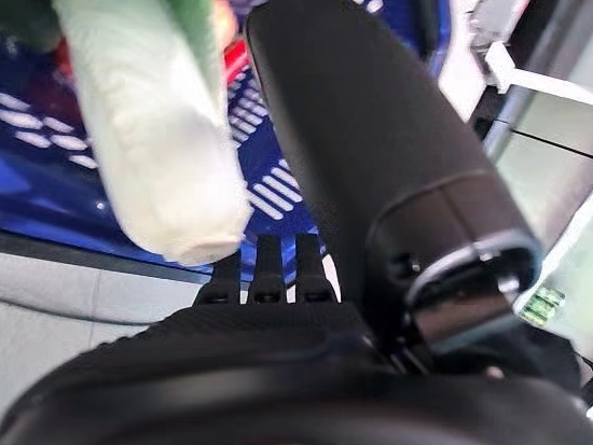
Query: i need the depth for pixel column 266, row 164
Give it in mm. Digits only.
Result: 351
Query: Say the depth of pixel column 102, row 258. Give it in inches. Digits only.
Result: 7.4
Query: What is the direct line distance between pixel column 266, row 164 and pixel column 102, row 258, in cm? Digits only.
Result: 19.9
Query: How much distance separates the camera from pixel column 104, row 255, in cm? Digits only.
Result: 18.7
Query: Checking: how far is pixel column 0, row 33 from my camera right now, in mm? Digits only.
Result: 249
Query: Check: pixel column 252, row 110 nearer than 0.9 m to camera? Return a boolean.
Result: True
